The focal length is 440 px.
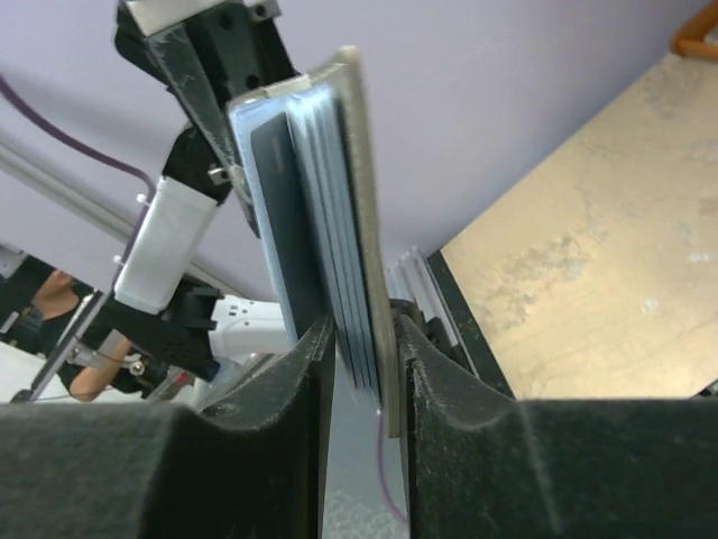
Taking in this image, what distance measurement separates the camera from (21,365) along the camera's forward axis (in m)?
2.640

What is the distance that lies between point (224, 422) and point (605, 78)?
796 millimetres

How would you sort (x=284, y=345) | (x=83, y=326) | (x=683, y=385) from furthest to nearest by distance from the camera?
(x=83, y=326)
(x=284, y=345)
(x=683, y=385)

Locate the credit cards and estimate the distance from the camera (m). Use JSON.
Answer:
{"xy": [342, 303], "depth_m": 0.136}

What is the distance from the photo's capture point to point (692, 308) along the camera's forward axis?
1.432ft

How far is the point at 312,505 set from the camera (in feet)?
0.304

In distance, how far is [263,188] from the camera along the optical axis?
0.396 ft

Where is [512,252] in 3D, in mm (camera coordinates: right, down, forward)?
(221, -35, 666)

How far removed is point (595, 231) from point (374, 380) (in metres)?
0.534

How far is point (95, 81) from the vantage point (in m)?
0.608

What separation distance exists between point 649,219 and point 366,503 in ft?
1.687

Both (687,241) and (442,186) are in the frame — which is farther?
(442,186)

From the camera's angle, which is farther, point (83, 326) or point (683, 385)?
point (83, 326)

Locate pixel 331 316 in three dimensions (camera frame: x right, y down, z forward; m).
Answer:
(-0.011, 0.013, 0.141)

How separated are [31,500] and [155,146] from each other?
0.741 m

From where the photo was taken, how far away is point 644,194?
1.803 feet

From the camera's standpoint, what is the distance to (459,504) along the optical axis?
6.1 centimetres

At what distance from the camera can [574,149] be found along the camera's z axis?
0.687 m
